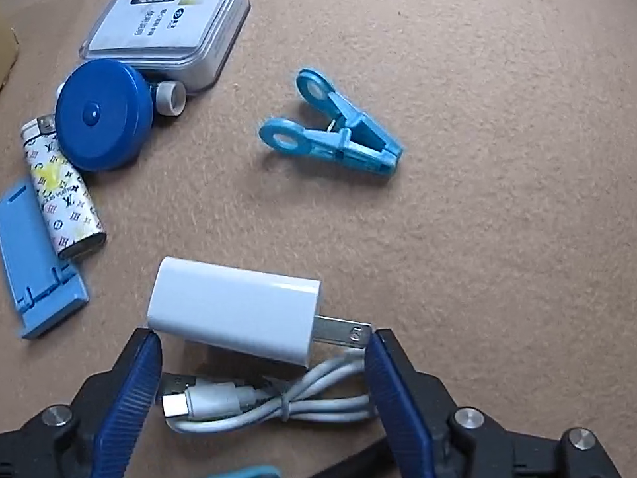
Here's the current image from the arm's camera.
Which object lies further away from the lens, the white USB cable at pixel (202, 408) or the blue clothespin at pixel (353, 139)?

the blue clothespin

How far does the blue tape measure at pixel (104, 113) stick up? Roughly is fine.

roughly 3cm

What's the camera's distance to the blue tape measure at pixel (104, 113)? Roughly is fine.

roughly 16cm

